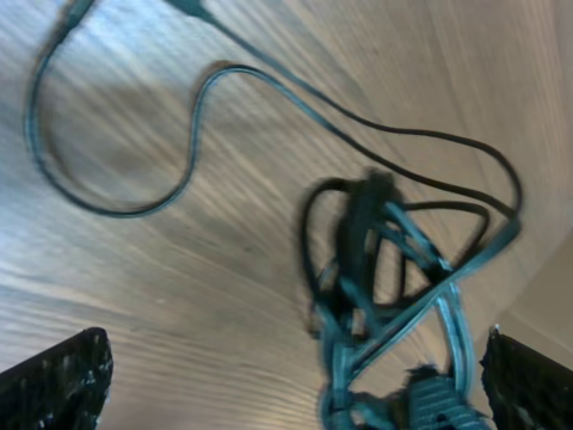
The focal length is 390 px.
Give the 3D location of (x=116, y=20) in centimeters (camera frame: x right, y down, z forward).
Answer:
(-10.4, -11.9, 24.1)

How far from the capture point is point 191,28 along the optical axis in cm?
26.2

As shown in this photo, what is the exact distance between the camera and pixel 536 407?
75 millimetres

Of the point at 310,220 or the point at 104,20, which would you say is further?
the point at 310,220

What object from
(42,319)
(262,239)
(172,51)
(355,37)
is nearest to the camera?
(172,51)

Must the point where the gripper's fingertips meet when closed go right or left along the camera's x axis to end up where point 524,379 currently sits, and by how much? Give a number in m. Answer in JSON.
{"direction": "right", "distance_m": 0.046}

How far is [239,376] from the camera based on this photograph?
43.7cm

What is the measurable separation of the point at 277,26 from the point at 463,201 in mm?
348

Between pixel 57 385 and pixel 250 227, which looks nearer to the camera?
pixel 57 385

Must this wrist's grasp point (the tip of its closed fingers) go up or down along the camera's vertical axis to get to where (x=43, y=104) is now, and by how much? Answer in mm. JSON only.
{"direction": "up", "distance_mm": 101}

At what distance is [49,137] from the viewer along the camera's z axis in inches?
9.89

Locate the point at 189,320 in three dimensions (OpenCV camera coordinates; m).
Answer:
(-0.091, 0.099, 0.369)

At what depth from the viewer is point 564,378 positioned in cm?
6.9

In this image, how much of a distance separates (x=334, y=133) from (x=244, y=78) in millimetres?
103

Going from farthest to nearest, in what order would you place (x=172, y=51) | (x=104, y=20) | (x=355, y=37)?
(x=355, y=37) > (x=172, y=51) > (x=104, y=20)

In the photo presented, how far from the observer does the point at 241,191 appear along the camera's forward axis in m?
0.34

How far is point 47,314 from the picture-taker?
0.985 feet

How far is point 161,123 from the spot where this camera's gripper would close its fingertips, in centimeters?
22.9

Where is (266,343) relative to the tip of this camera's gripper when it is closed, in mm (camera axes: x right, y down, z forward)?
(-25, 110, 341)

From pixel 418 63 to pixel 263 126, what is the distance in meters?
0.17

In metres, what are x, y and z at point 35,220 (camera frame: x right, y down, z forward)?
(-0.169, 0.004, 0.268)

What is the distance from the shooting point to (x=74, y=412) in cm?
8.4

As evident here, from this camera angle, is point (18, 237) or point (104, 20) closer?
point (104, 20)

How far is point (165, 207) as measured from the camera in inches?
12.14

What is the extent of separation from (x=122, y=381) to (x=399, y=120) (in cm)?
36.5

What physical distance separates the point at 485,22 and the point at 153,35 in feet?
1.09

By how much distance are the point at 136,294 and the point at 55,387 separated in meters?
0.27
